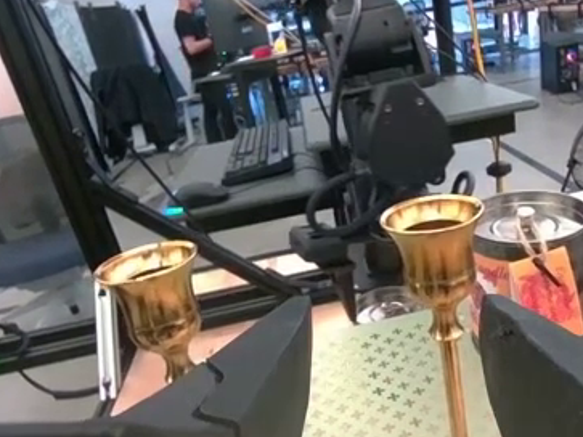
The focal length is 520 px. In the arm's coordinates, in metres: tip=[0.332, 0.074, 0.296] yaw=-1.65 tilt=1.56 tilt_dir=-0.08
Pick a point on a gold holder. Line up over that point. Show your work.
Gold holder: at (428, 224)
Going straight down, the gripper lands: below the picture
Error right in the picture ≈ 0.013 m
Error up in the picture ≈ 0.061 m
Picture right, in the arm's axes = (cos(yaw), sin(yaw)) = (cos(-1.65), sin(-1.65)) = (-0.079, -0.997)
Picture up, in the arm's axes = (-sin(yaw), cos(yaw)) = (0.997, -0.079)
Move = error right × picture right + error up × picture up = 0.013 × (-0.079, -0.997) + 0.061 × (0.997, -0.079) = (0.060, -0.018) m
New position = tip + move = (0.332, 0.074) + (0.060, -0.018) = (0.392, 0.056) m
Length of the move = √(0.060² + (-0.018)²) = 0.063 m
Lined up before the move (within 0.02 m)? 0.063 ≥ 0.02, so no
